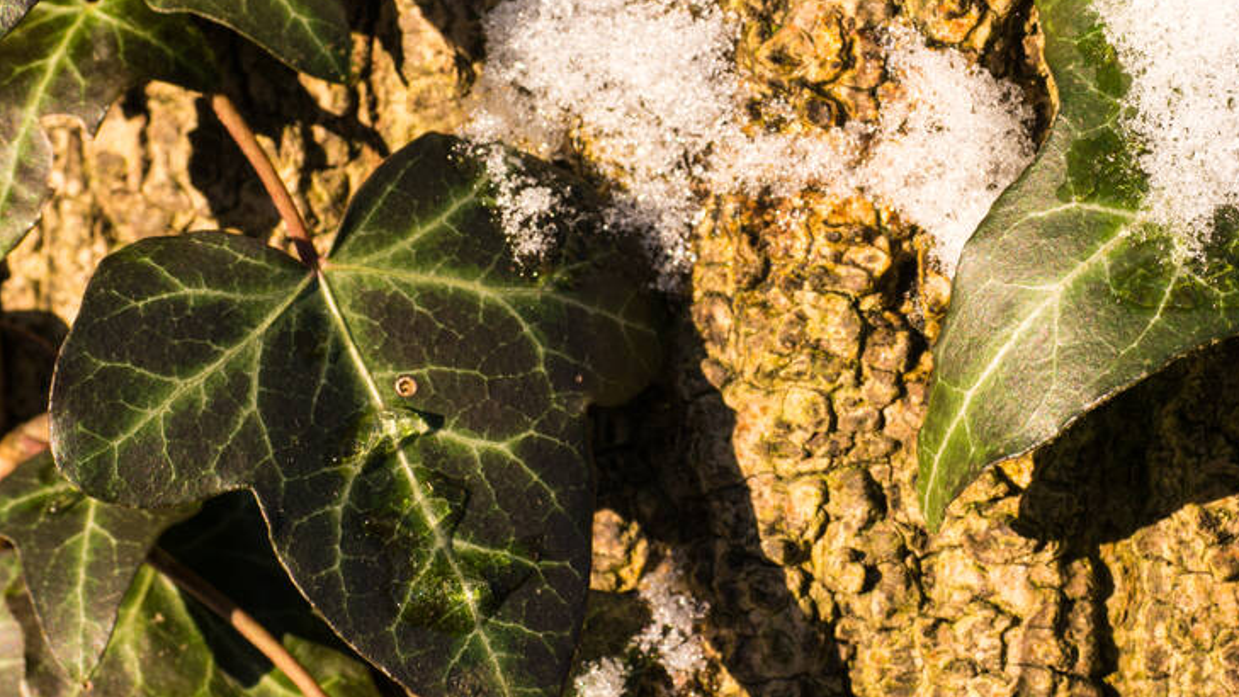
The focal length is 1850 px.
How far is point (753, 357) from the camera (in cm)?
17.4
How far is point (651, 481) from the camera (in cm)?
18.0
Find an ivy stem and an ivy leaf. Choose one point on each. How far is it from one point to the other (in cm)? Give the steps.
Ivy stem: at (284, 667), depth ≈ 18.5 cm
Ivy leaf: at (376, 422), depth ≈ 16.5 cm
Gap across the image ≈ 3.1 cm
Depth gap = 18.5 − 16.5 = 2.0 cm
Distance = √(gap across the image² + depth gap²) = √(3.1² + 2.0²) = 3.7 cm
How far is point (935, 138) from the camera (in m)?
0.171
